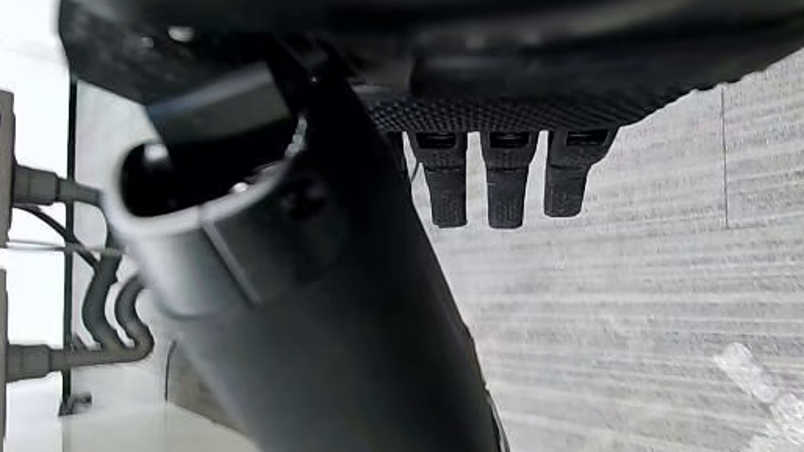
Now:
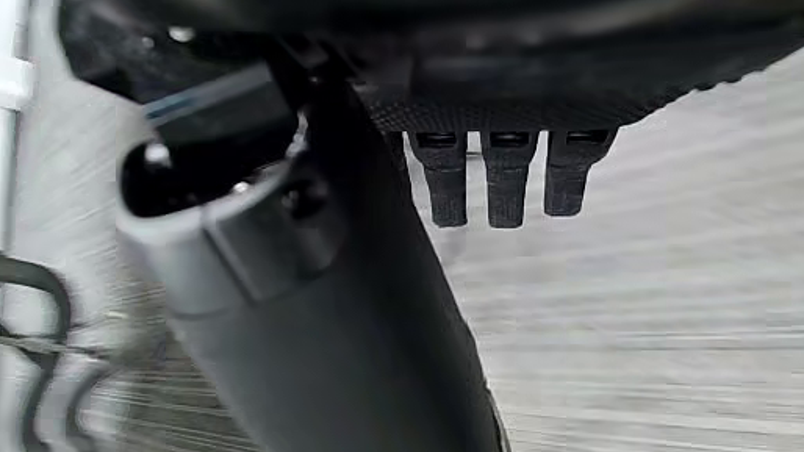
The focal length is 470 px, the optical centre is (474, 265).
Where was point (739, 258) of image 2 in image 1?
[608, 171]
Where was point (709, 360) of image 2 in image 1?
[585, 251]
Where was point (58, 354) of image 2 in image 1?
[120, 259]
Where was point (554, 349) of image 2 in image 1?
[484, 251]
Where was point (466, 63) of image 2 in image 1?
on the gripper
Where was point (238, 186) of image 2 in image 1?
on the gripper
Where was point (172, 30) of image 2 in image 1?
on the gripper
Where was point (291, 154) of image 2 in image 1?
on the gripper
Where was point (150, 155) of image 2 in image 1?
on the gripper
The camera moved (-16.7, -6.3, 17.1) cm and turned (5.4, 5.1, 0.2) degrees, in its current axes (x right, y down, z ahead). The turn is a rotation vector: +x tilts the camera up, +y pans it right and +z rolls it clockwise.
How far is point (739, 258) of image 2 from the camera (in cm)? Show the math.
Match in image 1: (608, 171)
Lens distortion: small
Without the rotation = (608, 171) rotated by (-5.4, -5.1, -0.2) degrees = (562, 217)
Shift in x = 562 − 739 = -177 px
Pixels from centre = 562 − 474 = 88 px
Depth = (focal length × move right − pixels from centre × move ahead) ÷ shift = (470 × (-16.7) − 88 × 17.1) ÷ (-177) = (-7849 − 1504.8) ÷ (-177) = -9353.8 ÷ (-177) = 52.8 cm
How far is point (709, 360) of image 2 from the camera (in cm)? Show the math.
Match in image 1: (585, 251)
Lens distortion: small
Without the rotation = (585, 251) rotated by (-5.4, -5.1, -0.2) degrees = (542, 295)
Shift in x = 542 − 709 = -167 px
Pixels from centre = 542 − 474 = 68 px
Depth = (focal length × move right − pixels from centre × move ahead) ÷ shift = (470 × (-16.7) − 68 × 17.1) ÷ (-167) = (-7849 − 1162.8) ÷ (-167) = -9011.8 ÷ (-167) = 54.0 cm
